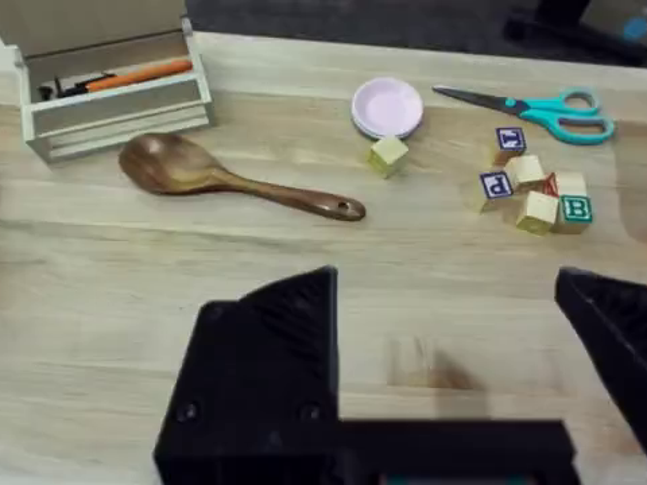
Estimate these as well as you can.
<question>i need the depth for the lettered blocks at 535,196
Reply in plain English.</question>
<answer>The range from the camera to the lettered blocks at 535,196 is 494 millimeters.</answer>
<question>Work out how far the beige pencil stand at 101,81 is from the camera's viewpoint. Reply in plain English.</question>
<answer>The z-distance from the camera to the beige pencil stand at 101,81 is 553 millimeters.</answer>
<question>Can you tell how much farther the camera is from the pink dish at 387,104 than from pixel 92,450? Reply in plain English.</question>
<answer>How much farther the pink dish at 387,104 is than pixel 92,450 from the camera: 149 millimeters.</answer>
<question>What is the distance between the camera and pixel 605,213? Reply in plain English.</question>
<answer>From the look of it, pixel 605,213 is 521 millimeters from the camera.</answer>
<question>Next, the distance between pixel 3,162 and the beige pencil stand at 101,81. Reply in plain English.</question>
<answer>A string stretched from pixel 3,162 to the beige pencil stand at 101,81 would measure 134 millimeters.</answer>
<question>Taking pixel 99,445 as the reference, how far behind it is pixel 254,227 in depth? Reply in plain English.</question>
<answer>Along the optical axis, pixel 254,227 is offset behind pixel 99,445 by 88 millimeters.</answer>
